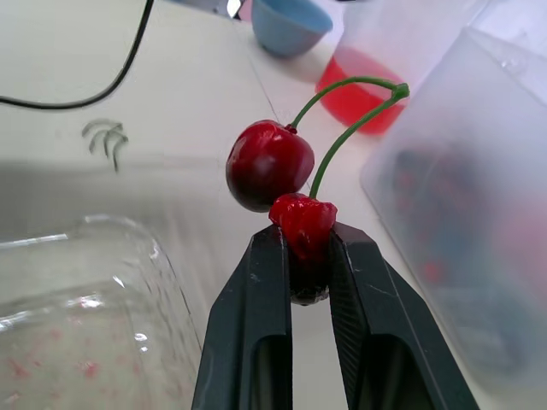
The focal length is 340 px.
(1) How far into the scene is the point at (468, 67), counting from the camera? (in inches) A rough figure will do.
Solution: 14
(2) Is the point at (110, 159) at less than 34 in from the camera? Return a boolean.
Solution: true
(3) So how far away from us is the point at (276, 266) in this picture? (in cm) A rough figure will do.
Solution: 7
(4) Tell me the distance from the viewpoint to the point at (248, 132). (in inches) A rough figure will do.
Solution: 4
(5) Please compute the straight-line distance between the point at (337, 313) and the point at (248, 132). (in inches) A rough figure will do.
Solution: 2
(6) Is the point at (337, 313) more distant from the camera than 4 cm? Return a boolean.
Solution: true
